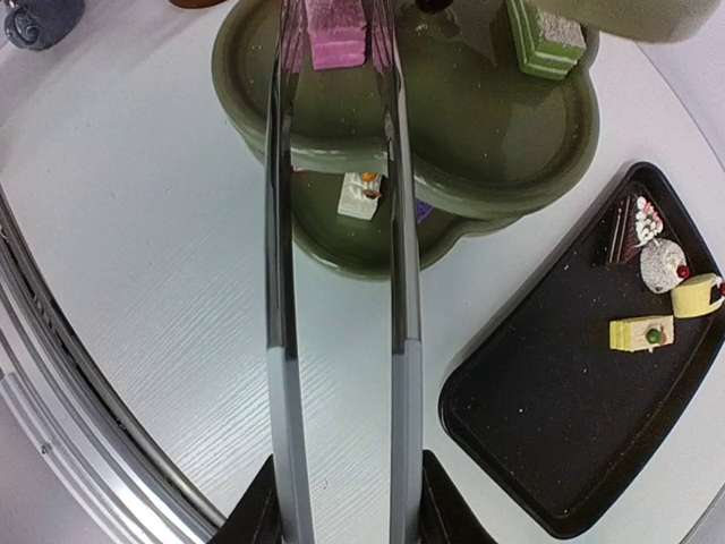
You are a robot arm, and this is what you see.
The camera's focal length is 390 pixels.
- Suppose the green cake at (549, 40) stays put and the pink cake at (335, 22) is blown toward it. Would the pink cake at (335, 22) drift to the right in the photo?
= yes
- Seen from the camera, does reaching the green cake at (549, 40) from its right put the hand between the pink cake at (335, 22) and the green cake at (549, 40)?
= no
